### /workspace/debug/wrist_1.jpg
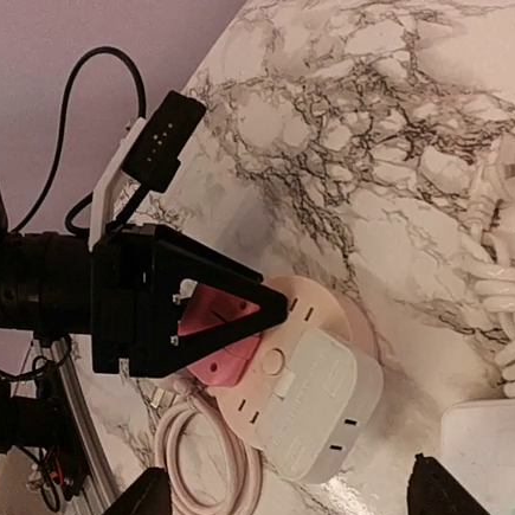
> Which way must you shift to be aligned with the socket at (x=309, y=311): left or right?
right
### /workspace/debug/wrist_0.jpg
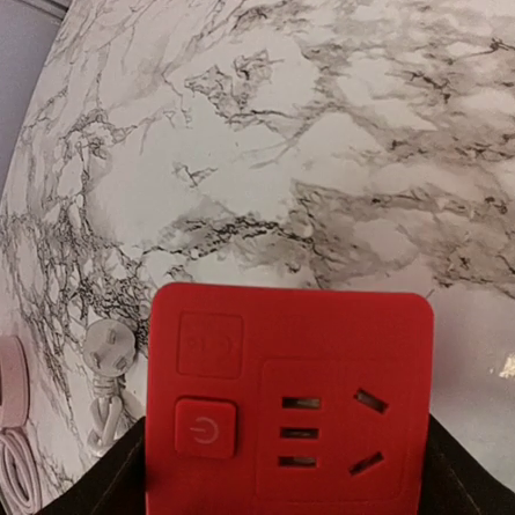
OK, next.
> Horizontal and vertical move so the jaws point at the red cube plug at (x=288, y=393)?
right: 0.002 m / up: 0.027 m
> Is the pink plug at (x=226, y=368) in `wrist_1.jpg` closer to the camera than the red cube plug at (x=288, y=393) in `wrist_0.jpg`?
no
